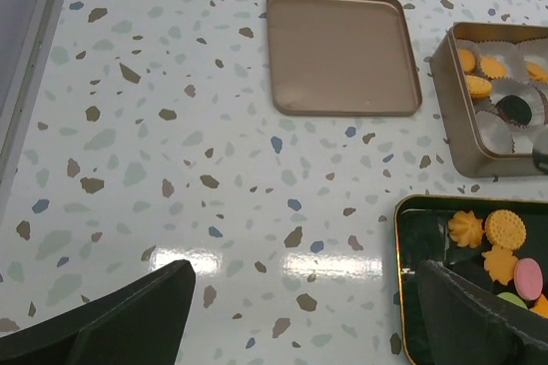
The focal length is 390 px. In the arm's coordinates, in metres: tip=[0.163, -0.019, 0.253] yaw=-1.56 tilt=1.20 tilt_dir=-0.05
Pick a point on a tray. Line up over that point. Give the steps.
Tray: pixel (399, 259)
Going straight down, the gripper lands at: (274, 315)
Gap right in the image ≈ 0.123 m
Gap up in the image ≈ 0.054 m
Image right, in the arm's axes = (cos(yaw), sin(yaw)) = (cos(-1.56), sin(-1.56)) = (0.011, -1.000)
Image up, in the arm's axes = (-sin(yaw), cos(yaw)) = (1.000, 0.011)
Move = gap right × image right + gap up × image up = 0.123 × (0.011, -1.000) + 0.054 × (1.000, 0.011) = (0.055, -0.122) m
Goal = tip + move = (0.163, -0.019) + (0.055, -0.122) = (0.218, -0.141) m
Distance to move = √(0.055² + (-0.122)²) = 0.134 m
Already lined up (within 0.02 m)? 0.134 ≥ 0.02, so no
